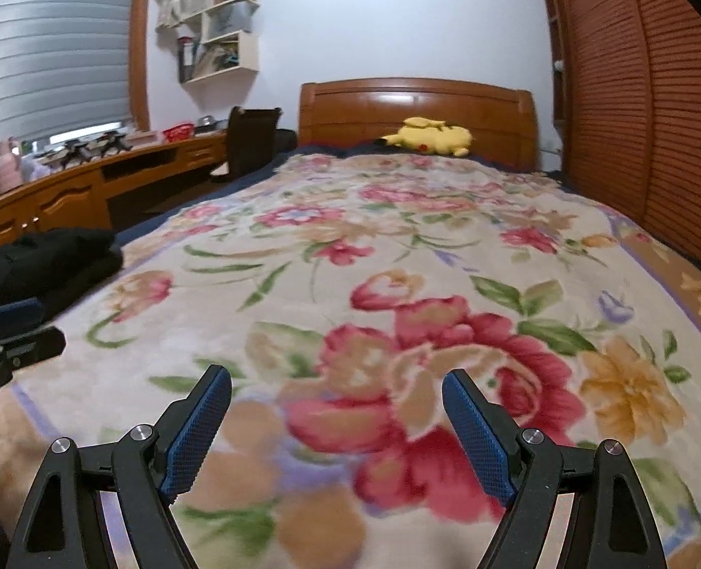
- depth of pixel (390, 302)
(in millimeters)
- about 387 mm
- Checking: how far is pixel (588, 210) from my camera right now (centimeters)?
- about 62.0 cm
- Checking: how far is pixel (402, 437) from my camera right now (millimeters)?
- about 208 mm
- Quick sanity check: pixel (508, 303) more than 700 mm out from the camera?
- nope
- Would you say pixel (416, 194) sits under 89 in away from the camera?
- yep
